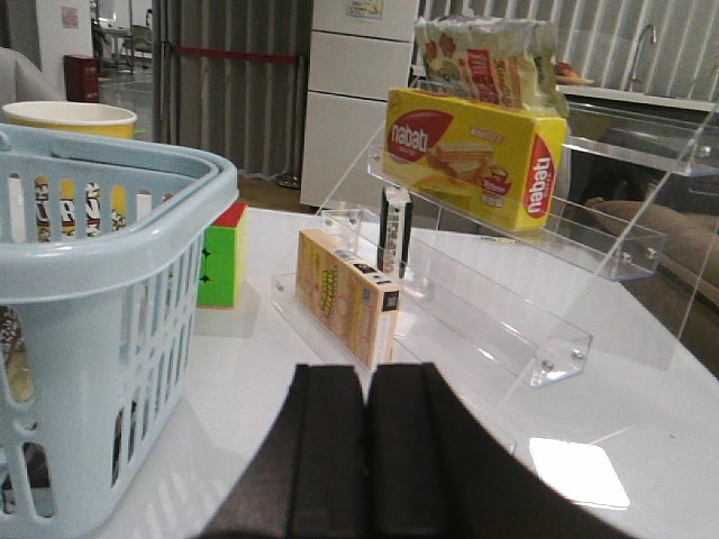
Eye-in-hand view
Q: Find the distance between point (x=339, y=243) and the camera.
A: roughly 56.0 cm
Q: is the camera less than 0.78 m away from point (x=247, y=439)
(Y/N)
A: Y
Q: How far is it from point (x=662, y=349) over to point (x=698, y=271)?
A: roughly 16.4 cm
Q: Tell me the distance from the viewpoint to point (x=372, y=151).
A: roughly 59.5 cm
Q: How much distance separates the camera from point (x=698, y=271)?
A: roughly 44.4 cm
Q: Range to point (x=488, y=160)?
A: roughly 46.2 cm
